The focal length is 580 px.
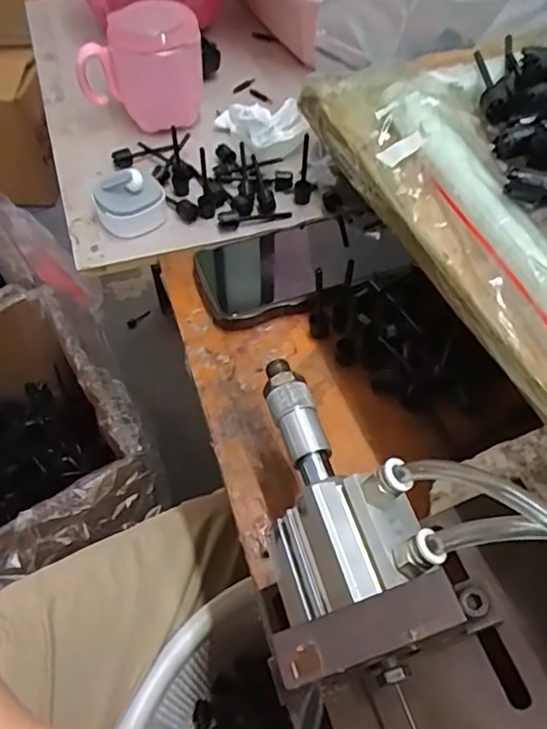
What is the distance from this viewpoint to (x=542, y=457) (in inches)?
11.93

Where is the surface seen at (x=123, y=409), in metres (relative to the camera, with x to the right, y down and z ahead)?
(-0.176, 0.052, 0.677)

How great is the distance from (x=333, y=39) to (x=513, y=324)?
34.5cm

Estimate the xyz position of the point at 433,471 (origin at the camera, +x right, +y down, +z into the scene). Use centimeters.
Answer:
(6.5, 4.3, 23.3)

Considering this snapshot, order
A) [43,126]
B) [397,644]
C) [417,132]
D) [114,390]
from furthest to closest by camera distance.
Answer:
[43,126], [114,390], [417,132], [397,644]

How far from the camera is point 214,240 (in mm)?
468

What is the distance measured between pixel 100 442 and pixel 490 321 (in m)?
0.792

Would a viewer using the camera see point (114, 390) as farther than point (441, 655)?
Yes

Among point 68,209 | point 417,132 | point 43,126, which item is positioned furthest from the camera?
point 43,126

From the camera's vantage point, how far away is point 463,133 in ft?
0.980

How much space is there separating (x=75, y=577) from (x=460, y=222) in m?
0.402

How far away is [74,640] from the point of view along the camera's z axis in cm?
43.4

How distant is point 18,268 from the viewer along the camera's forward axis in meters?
0.798

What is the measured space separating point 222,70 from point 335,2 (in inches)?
8.51

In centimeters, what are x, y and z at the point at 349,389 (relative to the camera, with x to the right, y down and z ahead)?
(5.2, 1.7, 39.5)

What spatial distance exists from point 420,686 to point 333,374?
199 mm

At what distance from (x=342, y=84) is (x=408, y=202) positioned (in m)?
0.108

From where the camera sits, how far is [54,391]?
3.019 ft

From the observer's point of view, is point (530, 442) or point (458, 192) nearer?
point (458, 192)

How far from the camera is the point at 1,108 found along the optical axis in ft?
4.127

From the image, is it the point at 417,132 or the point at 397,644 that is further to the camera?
the point at 417,132

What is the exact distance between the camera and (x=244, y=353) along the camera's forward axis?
1.347ft

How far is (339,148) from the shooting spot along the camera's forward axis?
331 millimetres
